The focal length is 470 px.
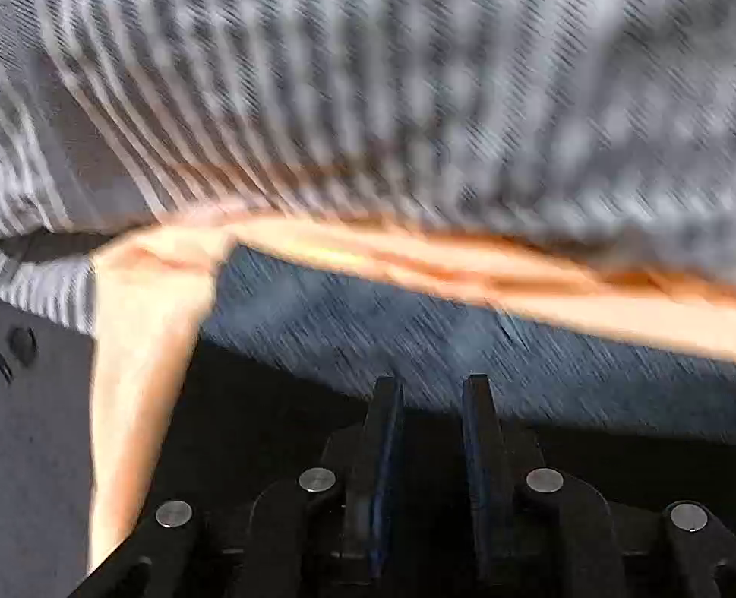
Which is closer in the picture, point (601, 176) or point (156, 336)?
point (601, 176)

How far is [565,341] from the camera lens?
198 millimetres

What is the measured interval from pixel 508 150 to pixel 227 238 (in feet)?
0.427

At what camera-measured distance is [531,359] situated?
0.196m

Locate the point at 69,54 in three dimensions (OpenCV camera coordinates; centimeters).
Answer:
(-13.3, -9.9, 15.0)

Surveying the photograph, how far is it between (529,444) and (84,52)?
0.211m

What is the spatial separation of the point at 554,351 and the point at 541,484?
0.423 feet

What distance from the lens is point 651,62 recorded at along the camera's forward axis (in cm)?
11.5

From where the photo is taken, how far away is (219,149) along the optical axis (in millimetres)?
192

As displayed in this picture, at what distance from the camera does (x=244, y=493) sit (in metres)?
0.180

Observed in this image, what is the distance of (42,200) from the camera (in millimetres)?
217

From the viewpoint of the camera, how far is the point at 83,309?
0.242 metres

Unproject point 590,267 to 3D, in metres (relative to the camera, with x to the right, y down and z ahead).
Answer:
(0.104, -0.014, 0.202)

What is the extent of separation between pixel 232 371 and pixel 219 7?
0.484ft

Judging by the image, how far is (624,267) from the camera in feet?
0.649

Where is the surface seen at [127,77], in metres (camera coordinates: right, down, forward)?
(-0.102, -0.087, 0.159)

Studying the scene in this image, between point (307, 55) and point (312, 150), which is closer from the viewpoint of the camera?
point (307, 55)

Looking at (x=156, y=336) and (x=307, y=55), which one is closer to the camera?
(x=307, y=55)

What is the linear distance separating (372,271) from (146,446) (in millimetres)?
133

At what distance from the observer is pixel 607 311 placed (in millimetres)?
202

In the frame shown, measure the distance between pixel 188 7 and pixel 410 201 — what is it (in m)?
0.122
